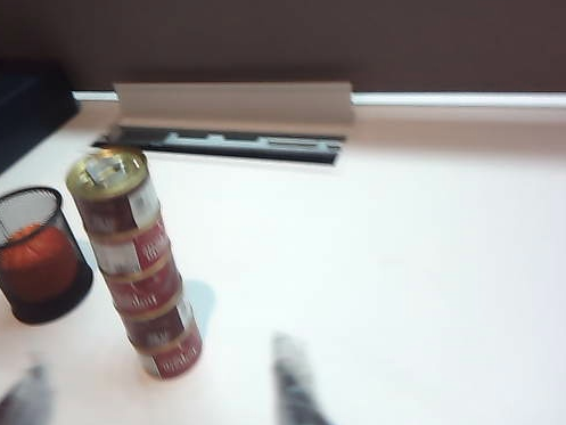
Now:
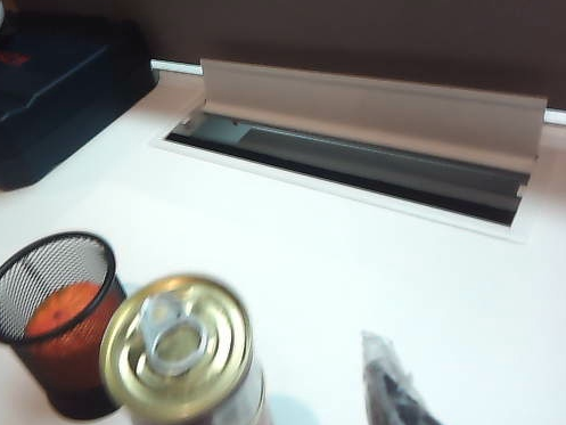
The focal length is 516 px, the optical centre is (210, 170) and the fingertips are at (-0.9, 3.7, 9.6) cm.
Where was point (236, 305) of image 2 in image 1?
[139, 156]
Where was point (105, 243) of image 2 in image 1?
[53, 190]
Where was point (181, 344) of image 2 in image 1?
[109, 172]
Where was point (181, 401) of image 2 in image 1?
[111, 190]
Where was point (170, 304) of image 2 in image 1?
[102, 160]
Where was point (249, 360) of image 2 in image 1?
[148, 175]
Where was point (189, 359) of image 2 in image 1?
[115, 175]
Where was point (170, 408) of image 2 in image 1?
[105, 193]
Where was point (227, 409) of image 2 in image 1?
[136, 197]
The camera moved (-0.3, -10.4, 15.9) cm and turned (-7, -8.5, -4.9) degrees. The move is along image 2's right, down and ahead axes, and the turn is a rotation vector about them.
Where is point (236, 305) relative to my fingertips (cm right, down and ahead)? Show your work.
In image 1: (139, 156)
Lens distortion: small
Corrected for the turn = (139, 156) rotated by (7, 8.5, 4.9) degrees = (220, 90)
Disparity in y = 90 − 305 = -215 px
Pixels from centre = 90 − 170 = -80 px
Depth = (focal length × move down − pixels from centre × move ahead) / disparity = (516 × (-10.4) − (-80) × 15.9) / (-215) = (-5366.4 − (-1272)) / (-215) = -4094.4 / (-215) = 19.0 cm
Right of the camera = (x − centre x) × depth / focal length = (236 − 210) × 19.0 / 516 = 1.0 cm
Down from the camera = (y − centre y) × depth / focal length = (305 − 170) × 19.0 / 516 = 5.0 cm
From the fingertips = (right, down, depth) − fingertips = (1.0, 5.0, 19.0) − (-0.9, 3.7, 9.6) = (1.9, 1.3, 9.4) cm
Between the fingers? no
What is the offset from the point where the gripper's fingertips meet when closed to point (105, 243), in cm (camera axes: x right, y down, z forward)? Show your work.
In image 1: (53, 190)
Lens distortion: small
Corrected for the turn = (53, 190) rotated by (7, 8.5, 4.9) degrees = (135, 117)
Disparity in y = 117 − 243 = -126 px
Pixels from centre = 117 − 170 = -53 px
Depth = (focal length × move down − pixels from centre × move ahead) / disparity = (516 × (-10.4) − (-53) × 15.9) / (-126) = (-5366.4 − (-842.7)) / (-126) = -4523.7 / (-126) = 35.9 cm
Right of the camera = (x − centre x) × depth / focal length = (105 − 210) × 35.9 / 516 = -7.3 cm
Down from the camera = (y − centre y) × depth / focal length = (243 − 170) × 35.9 / 516 = 5.1 cm
From the fingertips = (right, down, depth) − fingertips = (-7.3, 5.1, 35.9) − (-0.9, 3.7, 9.6) = (-6.4, 1.4, 26.3) cm
Between the fingers? no
